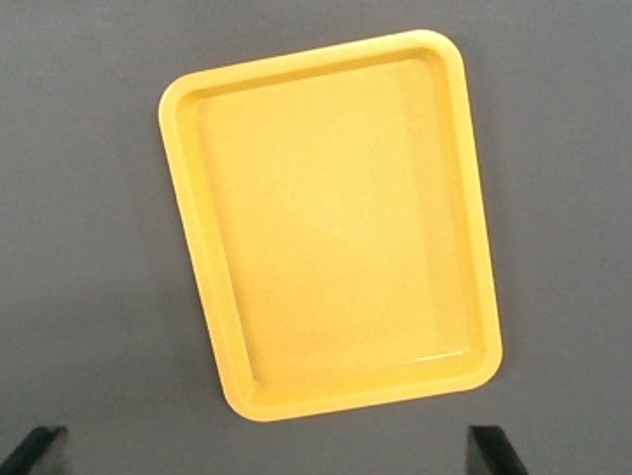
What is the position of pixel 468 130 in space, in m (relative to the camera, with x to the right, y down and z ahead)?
(0.131, -0.093, 0.582)

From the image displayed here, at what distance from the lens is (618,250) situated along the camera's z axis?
0.640m

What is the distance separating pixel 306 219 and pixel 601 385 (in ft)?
1.100

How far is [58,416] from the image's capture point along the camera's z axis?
0.694 m

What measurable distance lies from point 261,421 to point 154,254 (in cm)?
20.2

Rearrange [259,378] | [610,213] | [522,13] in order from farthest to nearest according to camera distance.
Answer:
[259,378], [610,213], [522,13]

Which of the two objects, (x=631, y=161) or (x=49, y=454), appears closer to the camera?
(x=49, y=454)

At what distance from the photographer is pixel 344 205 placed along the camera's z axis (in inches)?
24.80

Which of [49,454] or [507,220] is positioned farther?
[507,220]

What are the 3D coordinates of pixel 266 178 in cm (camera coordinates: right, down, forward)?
(-4.6, -5.4, 62.4)

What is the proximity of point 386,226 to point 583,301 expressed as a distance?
204 millimetres

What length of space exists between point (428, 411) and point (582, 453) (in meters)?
0.163

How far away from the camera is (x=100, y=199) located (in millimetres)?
634

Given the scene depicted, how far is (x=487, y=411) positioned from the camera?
68.4cm

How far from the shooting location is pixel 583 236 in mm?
637

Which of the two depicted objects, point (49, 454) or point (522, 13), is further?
point (522, 13)

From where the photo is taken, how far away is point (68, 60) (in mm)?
601

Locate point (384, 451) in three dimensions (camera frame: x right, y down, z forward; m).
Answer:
(0.070, 0.217, 0.698)

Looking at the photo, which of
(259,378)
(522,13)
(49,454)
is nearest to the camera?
(49,454)

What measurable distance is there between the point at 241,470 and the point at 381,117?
38.7cm

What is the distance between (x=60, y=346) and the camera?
674mm

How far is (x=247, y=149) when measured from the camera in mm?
617

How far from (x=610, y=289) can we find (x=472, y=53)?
0.261 metres
